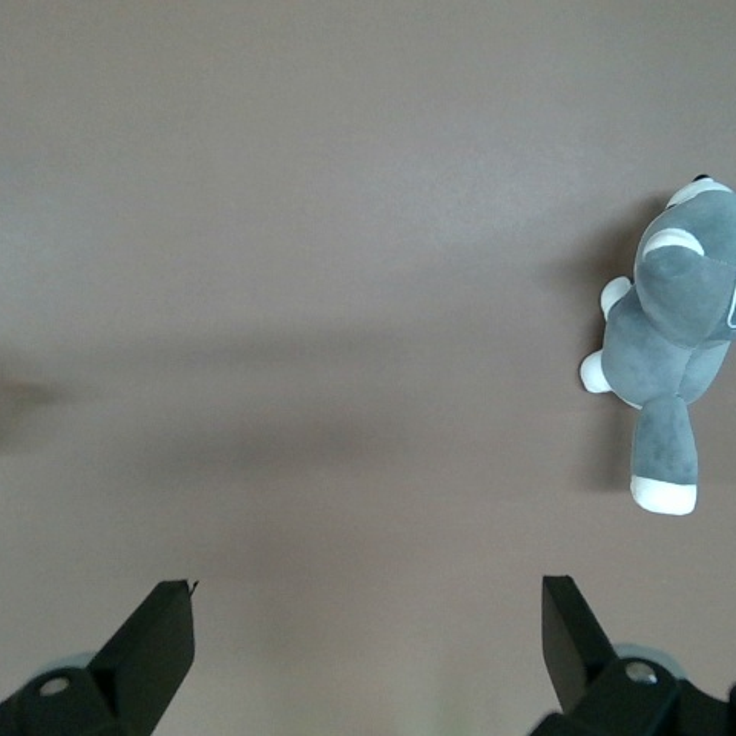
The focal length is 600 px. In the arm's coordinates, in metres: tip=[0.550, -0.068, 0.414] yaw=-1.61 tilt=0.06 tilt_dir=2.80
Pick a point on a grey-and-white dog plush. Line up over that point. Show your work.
Grey-and-white dog plush: pixel (695, 328)
Going straight down, the gripper lands at: (398, 358)
Error right in the image ≈ 0.228 m
Error up in the image ≈ 0.038 m
Image right, in the arm's axes = (cos(yaw), sin(yaw)) = (cos(-1.61), sin(-1.61)) = (-0.039, -0.999)
Image up, in the arm's axes = (-sin(yaw), cos(yaw)) = (0.999, -0.039)
Move = error right × image right + error up × image up = 0.228 × (-0.039, -0.999) + 0.038 × (0.999, -0.039) = (0.029, -0.229) m
New position = tip + move = (0.550, -0.068) + (0.029, -0.229) = (0.579, -0.297) m
Distance to move = √(0.029² + (-0.229)²) = 0.231 m
Lined up already (within 0.02 m)? 0.231 ≥ 0.02, so no
